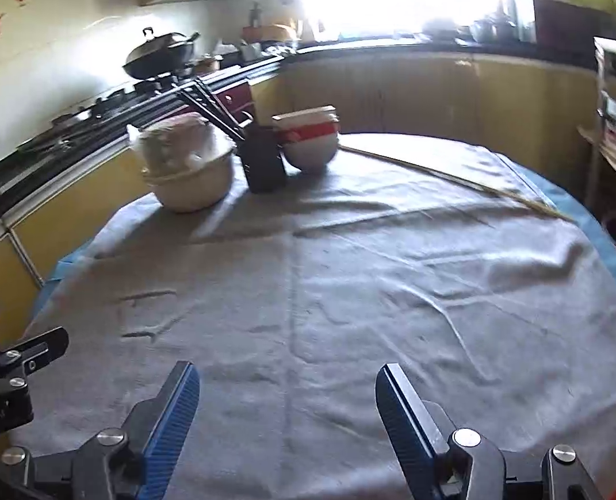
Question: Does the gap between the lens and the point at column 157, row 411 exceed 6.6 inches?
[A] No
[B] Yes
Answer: [A] No

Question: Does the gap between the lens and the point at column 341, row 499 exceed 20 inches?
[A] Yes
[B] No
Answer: [B] No

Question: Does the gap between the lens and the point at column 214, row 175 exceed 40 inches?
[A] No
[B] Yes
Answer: [A] No

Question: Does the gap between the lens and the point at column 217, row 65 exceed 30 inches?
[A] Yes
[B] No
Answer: [A] Yes

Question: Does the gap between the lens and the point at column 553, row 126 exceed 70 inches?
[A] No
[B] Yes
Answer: [A] No

